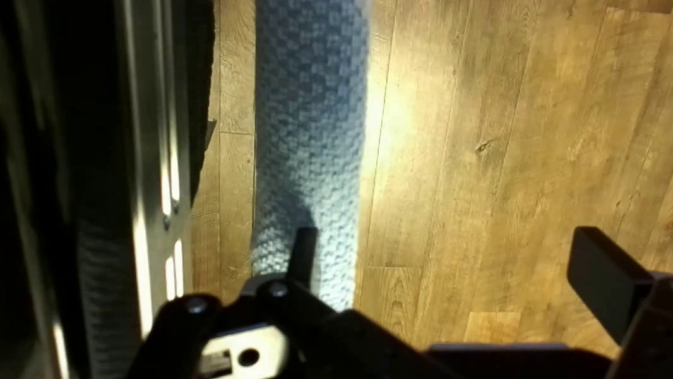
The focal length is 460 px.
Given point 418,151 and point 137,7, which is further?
point 418,151

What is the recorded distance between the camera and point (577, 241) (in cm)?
15.3

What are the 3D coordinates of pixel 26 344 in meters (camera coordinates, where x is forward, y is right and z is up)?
(0.110, -0.071, -0.036)

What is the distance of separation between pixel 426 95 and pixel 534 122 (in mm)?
261

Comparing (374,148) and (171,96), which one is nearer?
(171,96)

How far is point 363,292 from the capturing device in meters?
1.139

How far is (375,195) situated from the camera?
3.458 feet

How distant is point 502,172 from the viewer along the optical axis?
3.475ft

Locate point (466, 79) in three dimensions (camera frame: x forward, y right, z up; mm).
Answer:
(976, 276, 234)

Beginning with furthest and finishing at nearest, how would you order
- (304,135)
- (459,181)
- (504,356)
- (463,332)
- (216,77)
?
(463,332) > (459,181) > (216,77) > (304,135) > (504,356)

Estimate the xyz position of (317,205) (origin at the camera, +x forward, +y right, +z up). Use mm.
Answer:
(155, -6, -5)

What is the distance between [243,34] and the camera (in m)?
0.903

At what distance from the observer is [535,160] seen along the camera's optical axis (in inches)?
41.57

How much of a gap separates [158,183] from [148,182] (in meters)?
0.012

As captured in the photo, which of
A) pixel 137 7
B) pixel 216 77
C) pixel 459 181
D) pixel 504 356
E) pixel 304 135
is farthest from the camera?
pixel 459 181

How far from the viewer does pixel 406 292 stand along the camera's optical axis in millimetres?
1153

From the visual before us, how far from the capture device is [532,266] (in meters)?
1.160

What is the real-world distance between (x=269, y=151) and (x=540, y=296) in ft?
4.005

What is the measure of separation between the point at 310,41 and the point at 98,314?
9.5cm

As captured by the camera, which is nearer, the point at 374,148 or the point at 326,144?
the point at 326,144

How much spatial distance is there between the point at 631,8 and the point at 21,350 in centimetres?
116.3

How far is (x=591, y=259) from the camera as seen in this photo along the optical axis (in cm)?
14.2

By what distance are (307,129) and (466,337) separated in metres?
1.211
